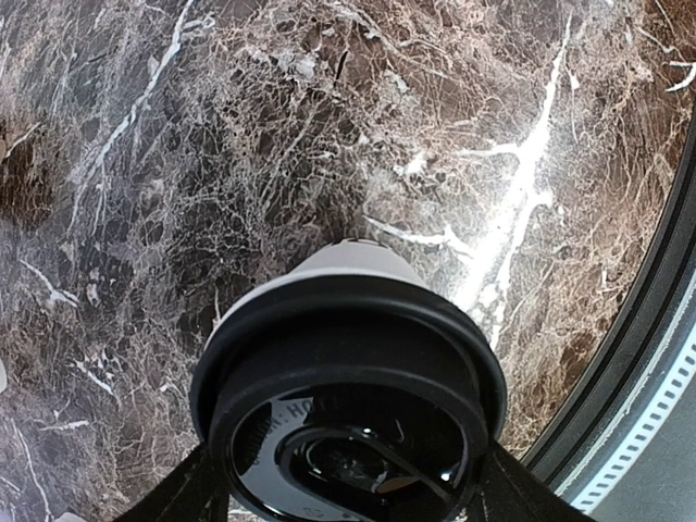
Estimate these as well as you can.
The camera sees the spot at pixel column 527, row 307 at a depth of 20.4 centimeters.
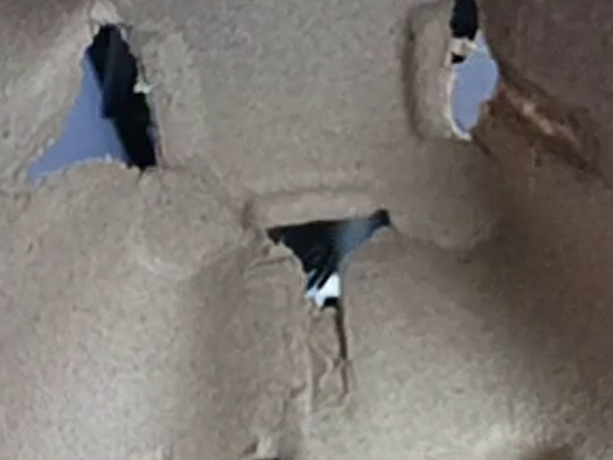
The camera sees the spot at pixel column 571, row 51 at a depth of 7.3 centimeters.
